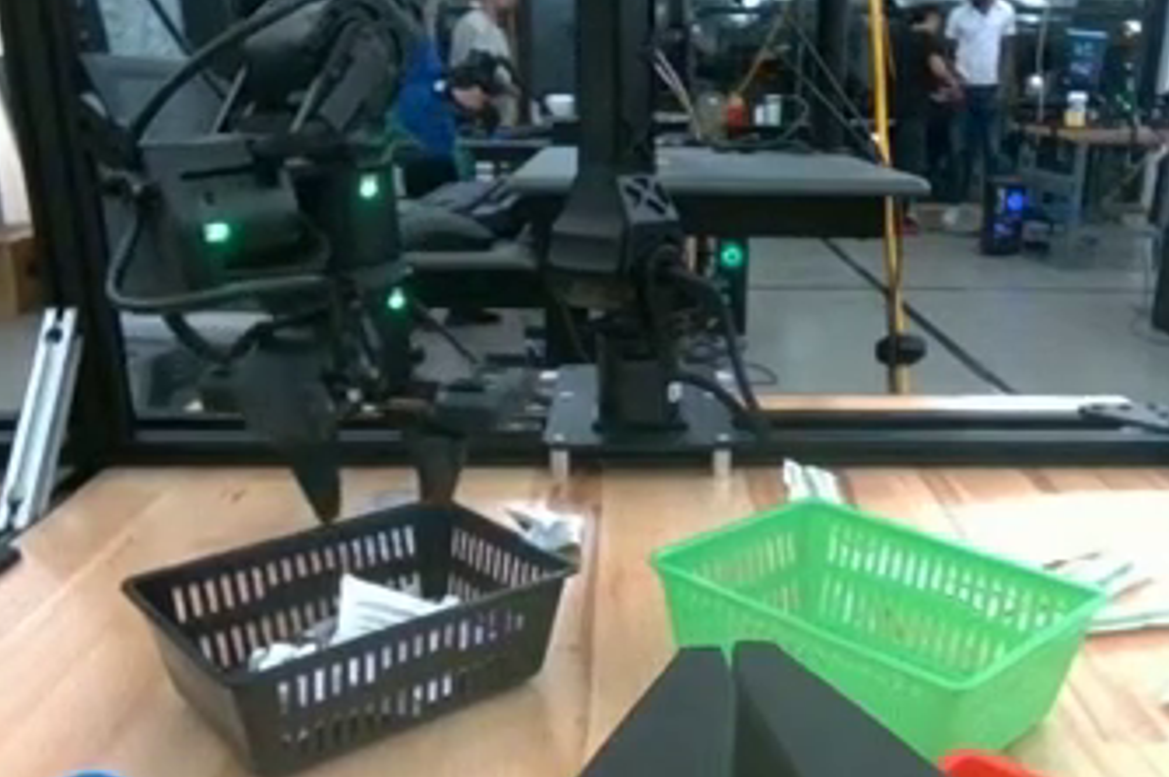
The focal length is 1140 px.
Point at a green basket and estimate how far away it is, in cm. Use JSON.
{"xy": [929, 624], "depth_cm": 50.8}
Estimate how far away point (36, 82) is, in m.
0.70
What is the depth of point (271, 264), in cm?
52.2
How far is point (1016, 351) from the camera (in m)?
3.61
